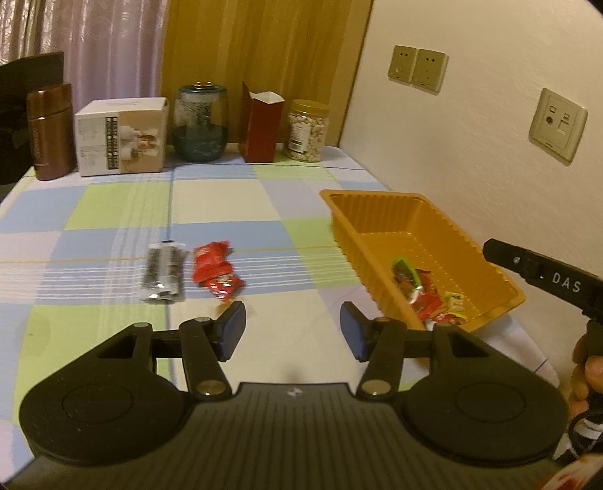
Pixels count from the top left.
**Question:** From the viewpoint of this shot, is the silver-and-black packet at [163, 271] under 600 millimeters away?
(A) No
(B) Yes
**Answer:** B

**Question:** Please estimate how far the checked tablecloth at [124, 211] lies from pixel [120, 34].
(A) 215 millimeters
(B) 448 millimeters
**Answer:** B

**Question:** Say whether pixel [494, 282] is located less than 500 millimeters from the camera that shot this.
(A) Yes
(B) No
**Answer:** A

**Question:** Estimate the true distance between pixel [419, 207] and the silver-and-black packet at [163, 271].
(A) 674 millimeters
(B) 416 millimeters
**Answer:** B

**Question:** whether pixel [84, 117] is farther from the viewer than pixel [366, 334]
(A) No
(B) Yes
**Answer:** B

